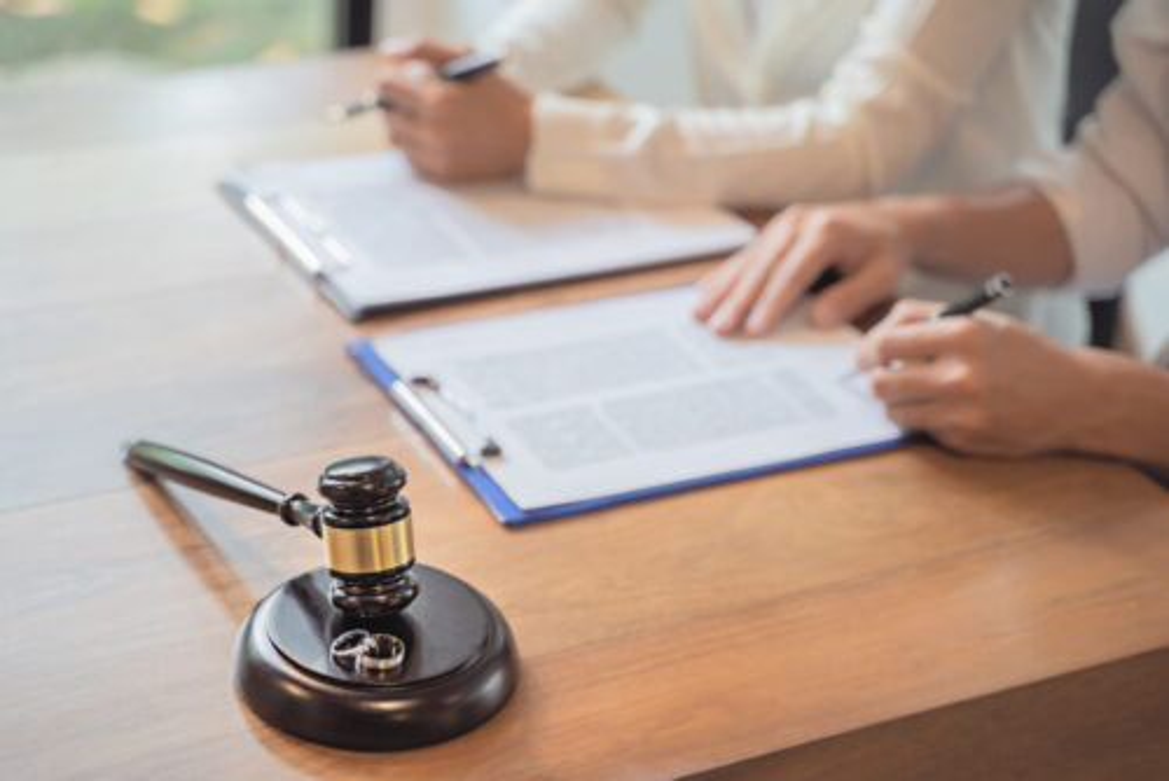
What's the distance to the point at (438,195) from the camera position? 1.41m
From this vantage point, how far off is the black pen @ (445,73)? 1.48m
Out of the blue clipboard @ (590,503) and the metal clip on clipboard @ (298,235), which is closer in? the blue clipboard
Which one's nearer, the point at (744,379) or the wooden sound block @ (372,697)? the wooden sound block @ (372,697)
